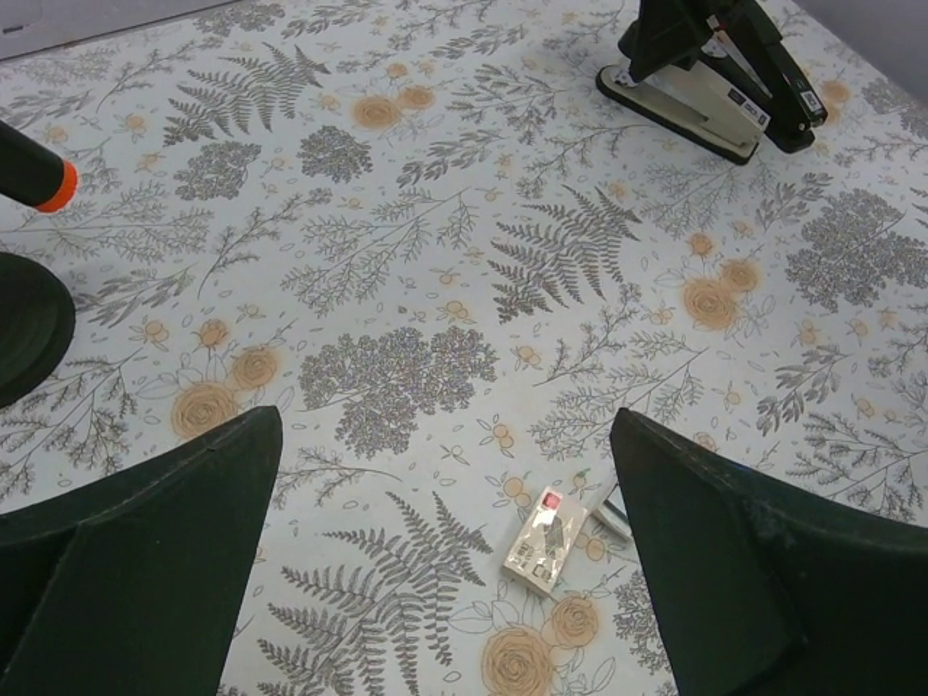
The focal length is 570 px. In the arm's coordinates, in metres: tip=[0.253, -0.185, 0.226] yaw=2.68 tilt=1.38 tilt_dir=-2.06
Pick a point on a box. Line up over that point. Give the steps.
Box: pixel (547, 540)
Spot straight below the gripper: (406, 554)
Error right in the picture ≈ 0.078 m
Error up in the picture ≈ 0.007 m
Picture right, in the arm's axes = (cos(yaw), sin(yaw)) = (cos(2.68), sin(2.68)) = (-0.895, 0.445)
Picture up, in the arm's axes = (-sin(yaw), cos(yaw)) = (-0.445, -0.895)
Move = error right × picture right + error up × picture up = 0.078 × (-0.895, 0.445) + 0.007 × (-0.445, -0.895) = (-0.073, 0.028) m
Target = tip + move = (0.253, -0.185) + (-0.073, 0.028) = (0.180, -0.157) m
Distance to move = √((-0.073)² + 0.028²) = 0.078 m
Lined up before moving (within 0.02 m)? 0.078 ≥ 0.02, so no
